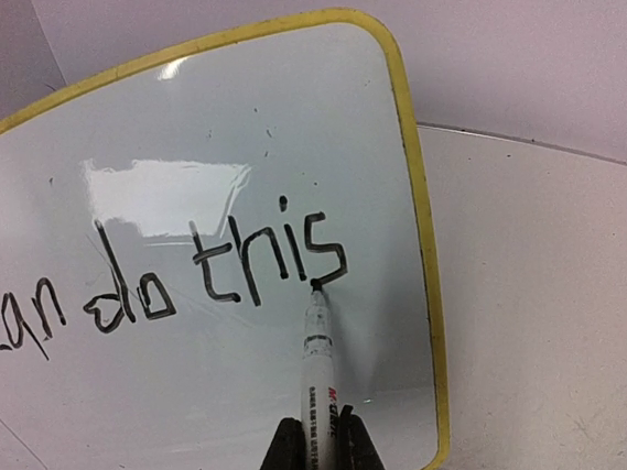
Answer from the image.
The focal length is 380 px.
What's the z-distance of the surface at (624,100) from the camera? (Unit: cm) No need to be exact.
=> approx. 32 cm
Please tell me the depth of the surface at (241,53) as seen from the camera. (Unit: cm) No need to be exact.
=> approx. 11 cm
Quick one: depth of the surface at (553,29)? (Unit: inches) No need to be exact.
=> approx. 12 in
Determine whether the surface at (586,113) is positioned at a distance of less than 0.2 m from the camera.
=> no
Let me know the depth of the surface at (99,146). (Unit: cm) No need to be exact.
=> approx. 12 cm
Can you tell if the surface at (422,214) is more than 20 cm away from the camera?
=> no
